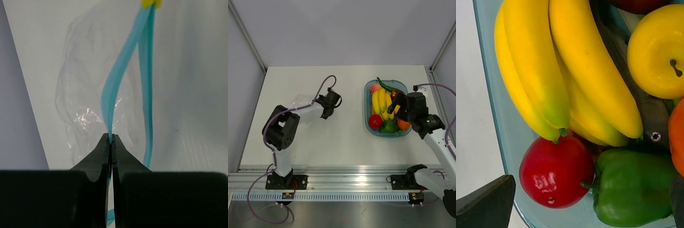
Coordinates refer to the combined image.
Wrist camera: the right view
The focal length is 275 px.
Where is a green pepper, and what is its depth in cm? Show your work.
Position in the image: (633, 185)
Endpoints: (628, 227), (639, 152)
Apparent span = sqrt((639 - 628)^2 + (227 - 152)^2) = 76 px
True span ≈ 7.0 cm
Depth = focal length * true span / apparent span = 275 * 7.0 / 76 = 25.3 cm
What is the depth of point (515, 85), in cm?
24.6
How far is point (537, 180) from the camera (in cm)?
26.3
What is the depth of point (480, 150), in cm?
41.4
